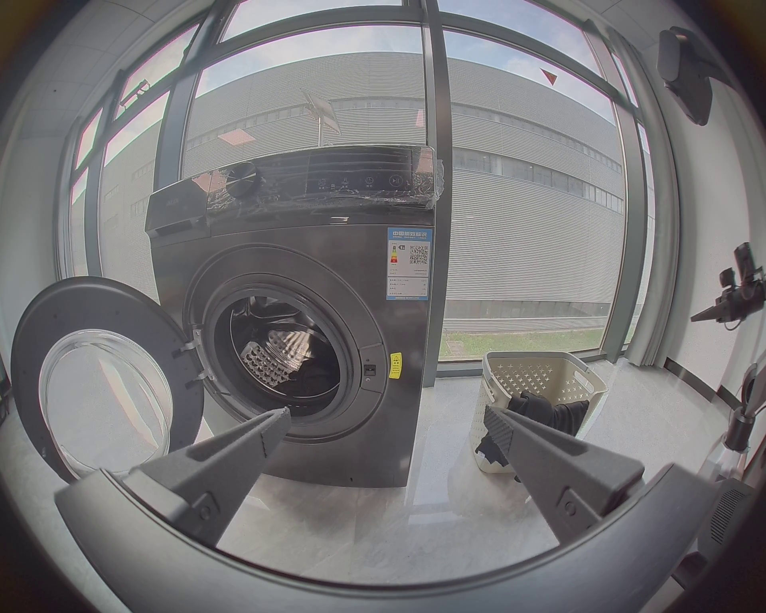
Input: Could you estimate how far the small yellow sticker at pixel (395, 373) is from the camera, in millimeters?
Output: 368
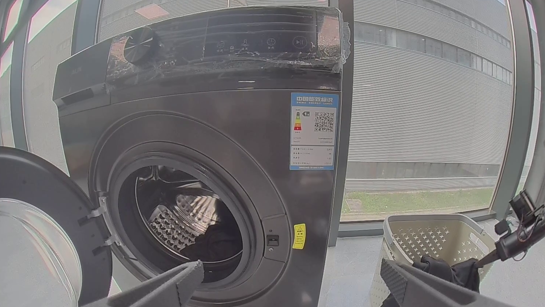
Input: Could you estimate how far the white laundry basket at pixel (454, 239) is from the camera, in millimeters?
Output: 573
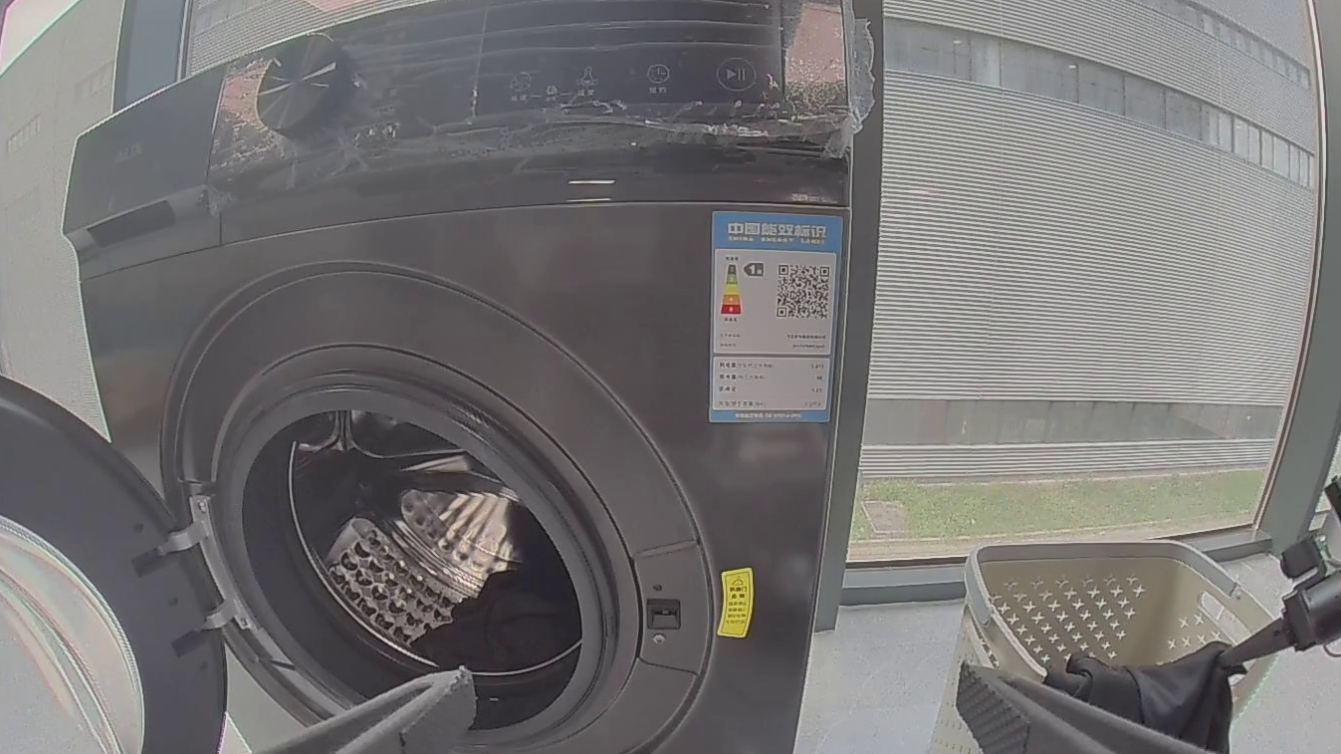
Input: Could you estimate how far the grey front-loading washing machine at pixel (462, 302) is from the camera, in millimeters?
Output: 263
